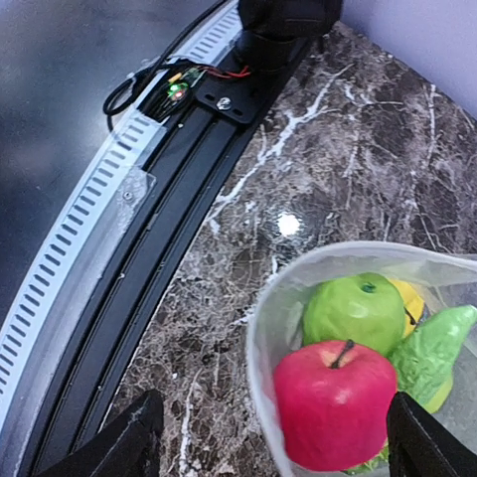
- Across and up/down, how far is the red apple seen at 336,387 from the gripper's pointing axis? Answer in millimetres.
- right by 29 millimetres, then down by 43 millimetres
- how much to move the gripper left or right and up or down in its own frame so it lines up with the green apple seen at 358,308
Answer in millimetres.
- right by 52 millimetres, then down by 43 millimetres
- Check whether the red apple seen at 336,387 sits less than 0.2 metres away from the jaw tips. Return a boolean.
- true
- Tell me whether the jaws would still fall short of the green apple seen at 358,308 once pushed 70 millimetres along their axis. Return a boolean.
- true
